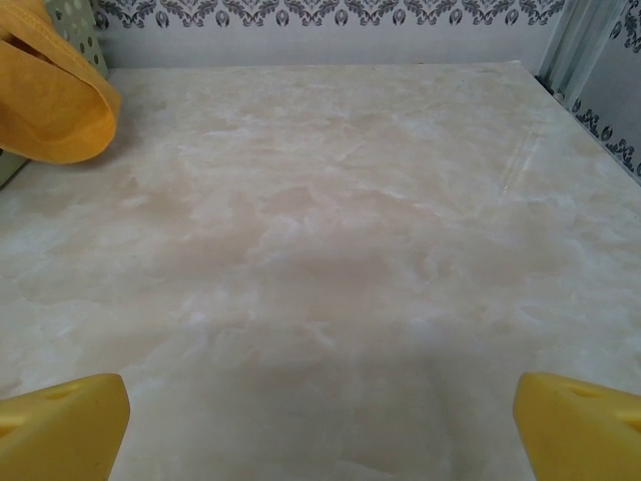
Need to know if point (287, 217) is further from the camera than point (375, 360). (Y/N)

Y.

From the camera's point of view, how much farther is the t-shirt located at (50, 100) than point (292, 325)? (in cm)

4.8

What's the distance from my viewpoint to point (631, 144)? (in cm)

36.8

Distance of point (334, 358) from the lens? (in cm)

18.8

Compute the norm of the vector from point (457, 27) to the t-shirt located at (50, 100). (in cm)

38.2

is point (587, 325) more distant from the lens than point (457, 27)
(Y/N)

N.

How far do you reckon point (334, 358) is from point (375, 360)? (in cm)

2.0

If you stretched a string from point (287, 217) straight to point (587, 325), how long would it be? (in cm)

17.7

